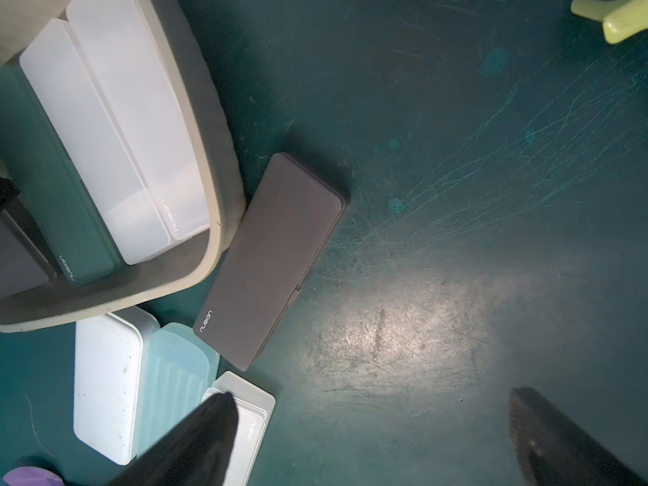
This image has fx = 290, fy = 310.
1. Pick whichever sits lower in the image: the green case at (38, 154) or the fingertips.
the fingertips
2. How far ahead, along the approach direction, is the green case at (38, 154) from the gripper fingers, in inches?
8.7 in
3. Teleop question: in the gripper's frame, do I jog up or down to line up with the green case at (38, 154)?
up
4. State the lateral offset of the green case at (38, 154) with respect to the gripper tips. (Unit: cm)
left: 31.4 cm
